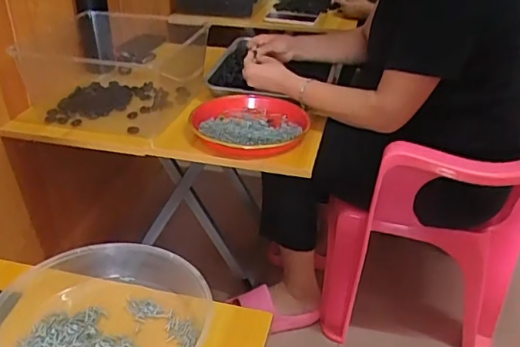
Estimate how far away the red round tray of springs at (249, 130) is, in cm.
97.4
